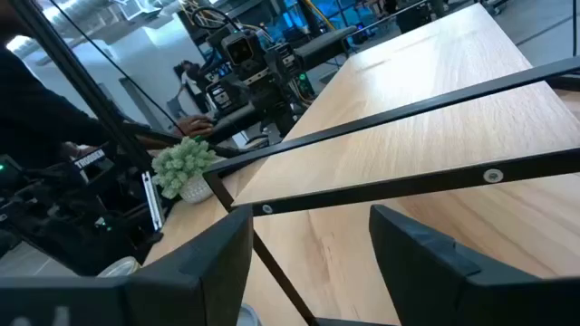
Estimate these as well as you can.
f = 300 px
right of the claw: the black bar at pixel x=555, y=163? Yes.
